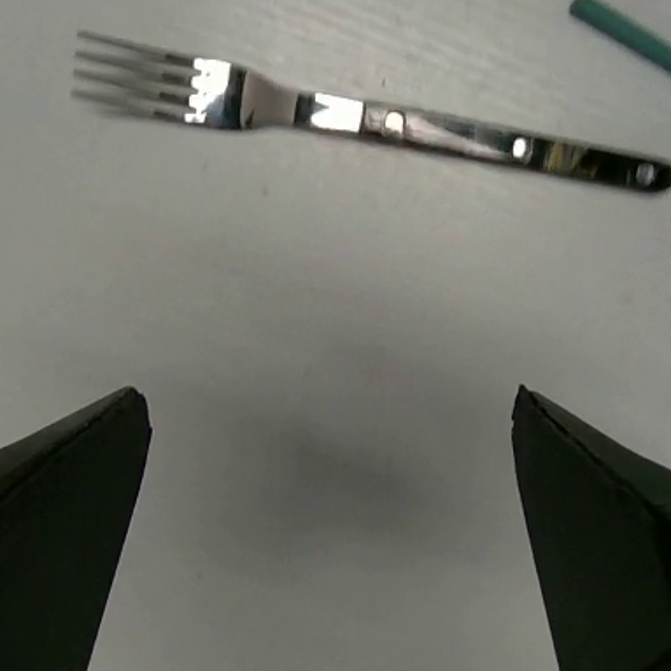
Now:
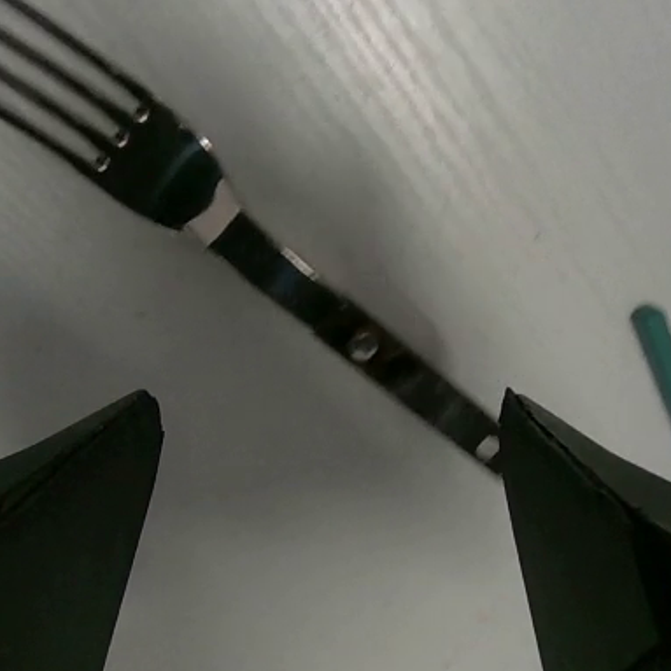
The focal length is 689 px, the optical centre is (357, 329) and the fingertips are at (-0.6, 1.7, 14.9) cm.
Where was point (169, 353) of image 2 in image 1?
[289, 206]
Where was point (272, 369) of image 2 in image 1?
[355, 178]
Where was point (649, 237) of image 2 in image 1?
out of view
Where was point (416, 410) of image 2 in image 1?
[449, 148]
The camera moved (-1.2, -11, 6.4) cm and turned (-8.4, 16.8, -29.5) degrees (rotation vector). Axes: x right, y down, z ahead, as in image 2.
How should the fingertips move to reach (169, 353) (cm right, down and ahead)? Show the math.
Same point in image 1: (289, 206)
Lens distortion: small
With the camera's turn undone = (289, 206) rotated by (8.4, -16.8, 29.5) degrees = (182, 17)
Parallax in y = 17 - 353 = -336 px
Pixels from centre = 17 - 329 = -312 px
Depth = (focal length * move down - pixels from centre * move ahead) / parallax = (689 * (-11) - (-312) * 6.4) / (-336) = (-7579 - (-1996.8)) / (-336) = -5582.2 / (-336) = 16.6 cm
Right of the camera = (x - centre x) * depth / focal length = (169 - 357) * 16.6 / 689 = -4.5 cm
Down from the camera = (y - centre y) * depth / focal length = (353 - 329) * 16.6 / 689 = 0.6 cm
From the fingertips = (right, down, depth) - fingertips = (-4.5, 0.6, 16.6) - (-0.6, 1.7, 14.9) = (-3.9, -1.1, 1.7) cm
If I closed now, would that point be between the fingertips? no
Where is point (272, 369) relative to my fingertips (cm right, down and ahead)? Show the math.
Same point in image 1: (355, 178)
Lens distortion: small
With the camera's turn undone = (355, 178) rotated by (8.4, -16.8, 29.5) degrees = (261, 33)
Parallax in y = 33 - 369 = -336 px
Pixels from centre = 33 - 329 = -296 px
Depth = (focal length * move down - pixels from centre * move ahead) / parallax = (689 * (-11) - (-296) * 6.4) / (-336) = (-7579 - (-1894.4)) / (-336) = -5684.6 / (-336) = 16.9 cm
Right of the camera = (x - centre x) * depth / focal length = (272 - 357) * 16.9 / 689 = -2.1 cm
Down from the camera = (y - centre y) * depth / focal length = (369 - 329) * 16.9 / 689 = 1.0 cm
From the fingertips = (right, down, depth) - fingertips = (-2.1, 1.0, 16.9) - (-0.6, 1.7, 14.9) = (-1.5, -0.7, 2.0) cm
If I closed now, would that point be between the fingertips? no
